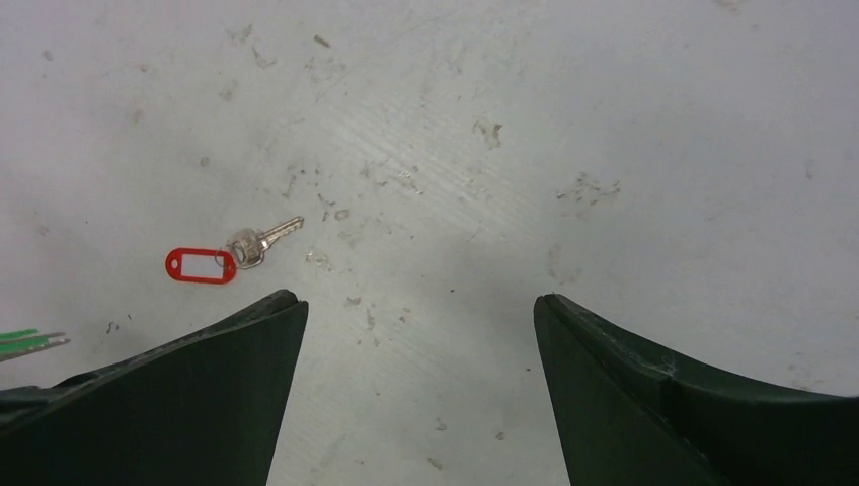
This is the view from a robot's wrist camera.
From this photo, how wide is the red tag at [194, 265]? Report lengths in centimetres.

~2.2 centimetres

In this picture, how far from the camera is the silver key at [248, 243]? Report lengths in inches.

~11.3 inches

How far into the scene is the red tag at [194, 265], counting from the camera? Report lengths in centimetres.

~28.9 centimetres

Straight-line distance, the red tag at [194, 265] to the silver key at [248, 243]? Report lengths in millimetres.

~40 millimetres

